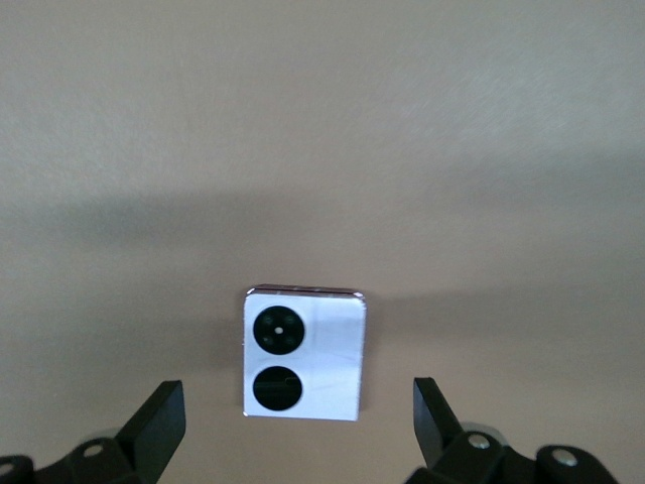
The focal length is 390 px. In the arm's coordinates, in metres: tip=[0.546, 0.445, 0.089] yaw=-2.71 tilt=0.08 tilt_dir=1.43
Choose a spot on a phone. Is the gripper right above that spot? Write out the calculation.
Phone: at (303, 332)
Spot straight below the gripper: (310, 324)
Gap right in the image ≈ -0.004 m
Gap up in the image ≈ -0.005 m
Image right, in the arm's axes = (cos(yaw), sin(yaw)) = (cos(-2.71), sin(-2.71)) = (-0.908, -0.418)
Image up, in the arm's axes = (-sin(yaw), cos(yaw)) = (0.418, -0.908)
Move = gap right × image right + gap up × image up = -0.004 × (-0.908, -0.418) + (-0.005) × (0.418, -0.908) = (0.002, 0.006) m
New position = tip + move = (0.546, 0.445) + (0.002, 0.006) = (0.548, 0.451) m
Length of the move = √(0.002² + 0.006²) = 0.006 m
Lined up (within 0.02 m)? 0.006 < 0.02, so yes
